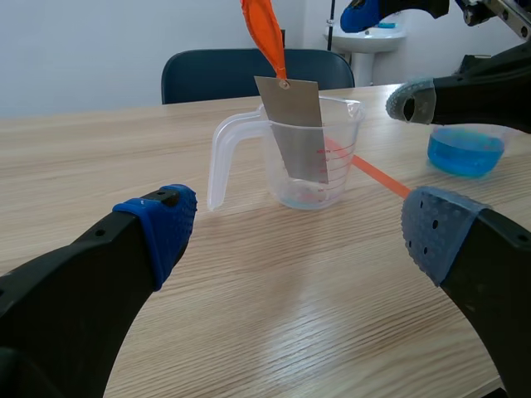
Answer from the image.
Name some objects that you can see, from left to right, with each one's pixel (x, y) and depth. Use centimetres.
1. dark blue chair: [198, 75]; 68.4 cm
2. clear plastic measuring cup: [341, 118]; 30.6 cm
3. white sink: [362, 46]; 213.3 cm
4. orange ribbon: [392, 185]; 35.4 cm
5. blue liquid container: [461, 151]; 35.7 cm

